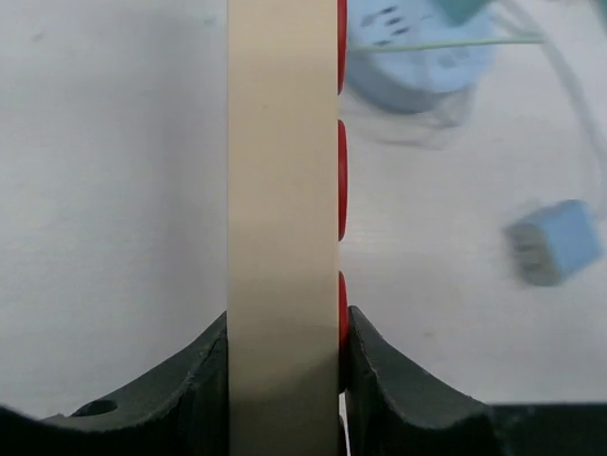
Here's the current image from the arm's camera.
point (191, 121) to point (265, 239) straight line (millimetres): 142
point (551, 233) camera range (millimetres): 261
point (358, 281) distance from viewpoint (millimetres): 241
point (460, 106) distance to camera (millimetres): 285
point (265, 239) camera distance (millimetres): 99
